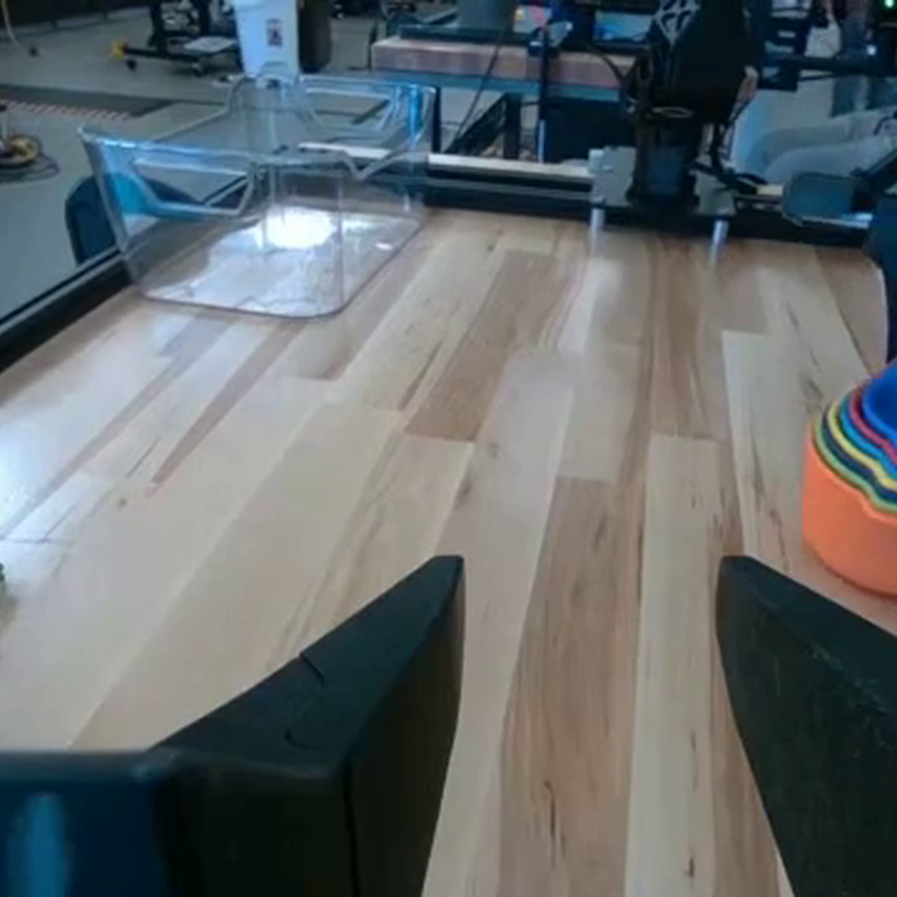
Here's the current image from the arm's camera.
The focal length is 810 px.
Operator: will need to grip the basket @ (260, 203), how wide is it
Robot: 5.9 in, roughly.
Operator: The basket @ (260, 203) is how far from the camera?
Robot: The depth is 19.2 in.
